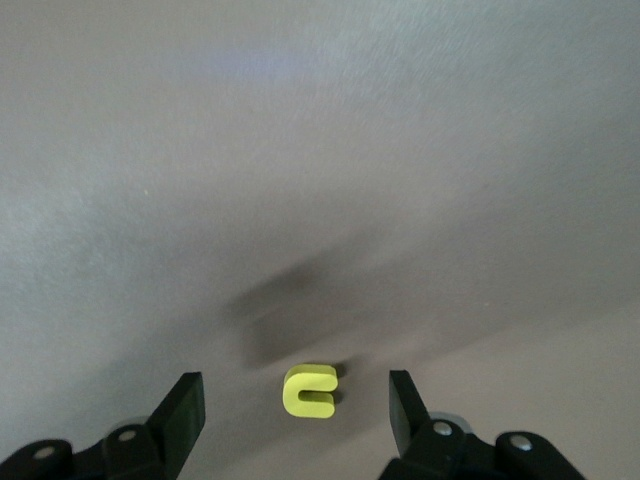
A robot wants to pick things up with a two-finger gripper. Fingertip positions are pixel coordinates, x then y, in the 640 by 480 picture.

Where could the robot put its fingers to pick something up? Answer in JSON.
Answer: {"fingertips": [[260, 386], [358, 389]]}

